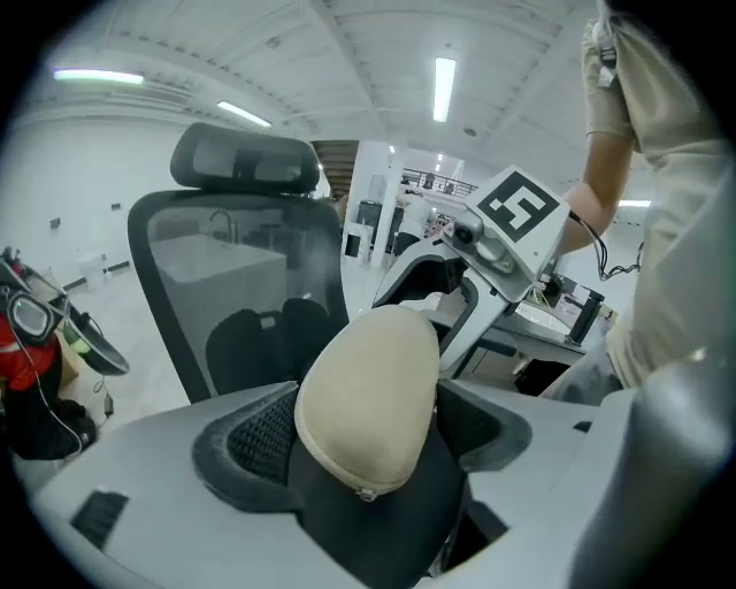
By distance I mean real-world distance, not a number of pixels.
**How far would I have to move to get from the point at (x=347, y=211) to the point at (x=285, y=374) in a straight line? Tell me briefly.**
roughly 3.920m

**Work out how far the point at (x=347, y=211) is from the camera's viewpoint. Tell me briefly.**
It's about 3.677m away.

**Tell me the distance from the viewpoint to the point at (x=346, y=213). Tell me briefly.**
It's 3.698m away.

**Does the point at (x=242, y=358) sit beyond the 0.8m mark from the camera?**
nope

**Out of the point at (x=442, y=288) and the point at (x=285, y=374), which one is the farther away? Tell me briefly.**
the point at (x=285, y=374)

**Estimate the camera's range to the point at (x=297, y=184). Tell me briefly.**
Roughly 0.405m from the viewpoint.

